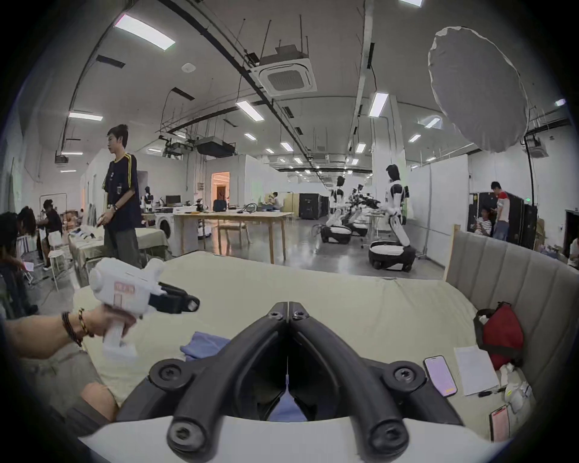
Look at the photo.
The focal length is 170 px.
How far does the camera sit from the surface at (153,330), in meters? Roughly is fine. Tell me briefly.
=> The estimated depth of the surface at (153,330) from the camera is 0.41 meters.
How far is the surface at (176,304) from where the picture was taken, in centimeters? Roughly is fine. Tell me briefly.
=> Measured from the camera, the surface at (176,304) is 26 centimeters away.
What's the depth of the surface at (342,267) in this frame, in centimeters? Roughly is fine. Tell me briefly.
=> The surface at (342,267) appears at a camera distance of 241 centimeters.
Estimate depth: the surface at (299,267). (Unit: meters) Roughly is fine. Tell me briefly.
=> Seen from the camera, the surface at (299,267) lies at a depth of 2.41 meters.
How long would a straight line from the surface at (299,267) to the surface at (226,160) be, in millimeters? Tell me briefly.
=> The surface at (299,267) and the surface at (226,160) sit about 6792 millimeters from each other.
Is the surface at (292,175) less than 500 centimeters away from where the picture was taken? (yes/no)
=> No
